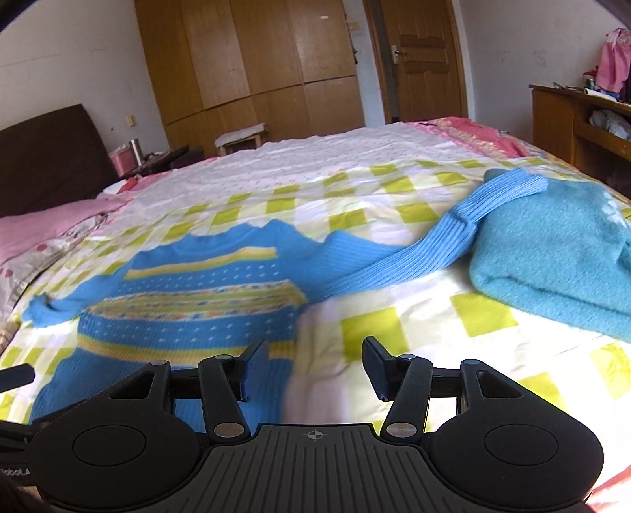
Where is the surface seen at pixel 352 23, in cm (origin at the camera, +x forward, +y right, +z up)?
(198.4, 33.2, 229.3)

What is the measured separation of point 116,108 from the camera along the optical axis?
4.892ft

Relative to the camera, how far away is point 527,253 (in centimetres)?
21.3

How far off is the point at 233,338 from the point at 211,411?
22.8 cm

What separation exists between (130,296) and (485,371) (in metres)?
0.444

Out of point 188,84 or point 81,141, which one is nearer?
point 81,141

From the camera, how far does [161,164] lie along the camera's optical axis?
4.864 feet

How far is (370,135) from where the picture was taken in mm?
1004

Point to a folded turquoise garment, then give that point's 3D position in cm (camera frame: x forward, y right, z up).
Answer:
[560, 261], at (19.4, 21.7, 1.0)

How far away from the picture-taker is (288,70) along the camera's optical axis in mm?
1880

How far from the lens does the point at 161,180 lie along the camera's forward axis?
1.209m

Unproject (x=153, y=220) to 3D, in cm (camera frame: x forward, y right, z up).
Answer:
(72.6, -45.6, 14.4)

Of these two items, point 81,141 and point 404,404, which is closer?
point 404,404

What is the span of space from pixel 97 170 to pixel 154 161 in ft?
1.173

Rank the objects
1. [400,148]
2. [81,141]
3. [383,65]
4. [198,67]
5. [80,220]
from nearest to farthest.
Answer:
1. [400,148]
2. [80,220]
3. [81,141]
4. [198,67]
5. [383,65]

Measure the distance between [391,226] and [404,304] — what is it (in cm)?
15.8

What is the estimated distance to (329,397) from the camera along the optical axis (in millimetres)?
216

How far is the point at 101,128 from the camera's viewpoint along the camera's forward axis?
1366 mm
